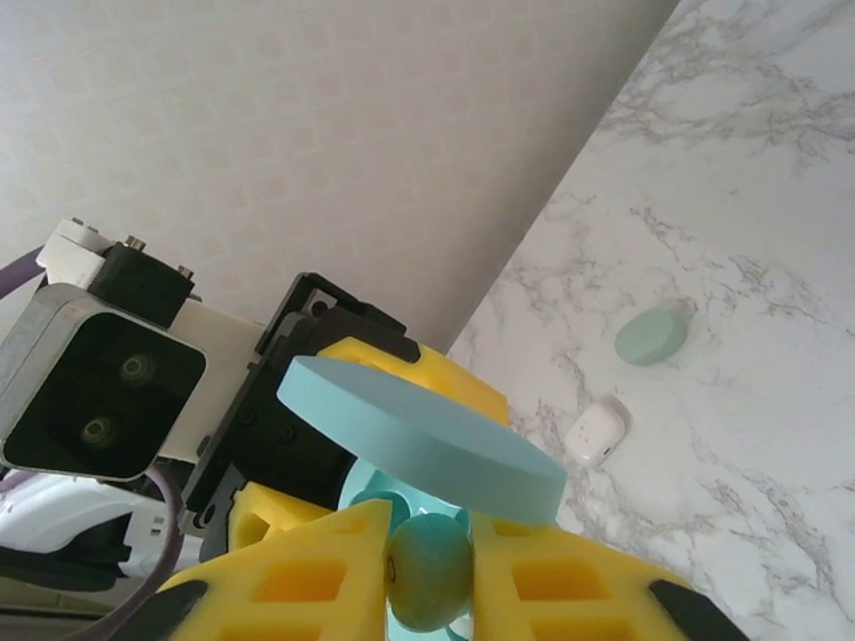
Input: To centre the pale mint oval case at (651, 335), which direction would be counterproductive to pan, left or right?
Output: left
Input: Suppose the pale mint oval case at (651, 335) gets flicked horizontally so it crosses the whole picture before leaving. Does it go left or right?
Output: left
